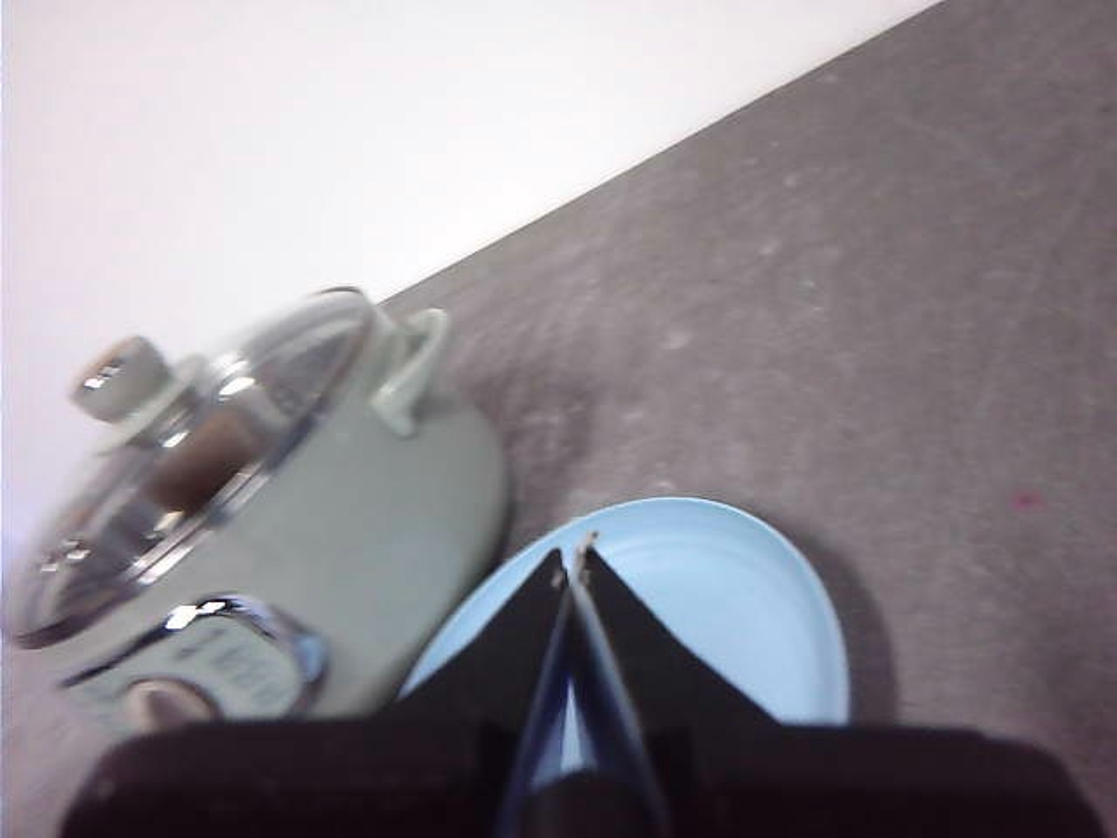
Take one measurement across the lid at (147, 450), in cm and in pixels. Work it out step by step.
Actual size ≈ 21.4 cm
Edge pixels: (17, 571), (319, 293)
Size in the image = √((319 - 17)² + (571 - 293)²) = 410 px
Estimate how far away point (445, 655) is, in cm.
36.0
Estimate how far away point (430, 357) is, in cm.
36.0
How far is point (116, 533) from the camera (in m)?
0.44
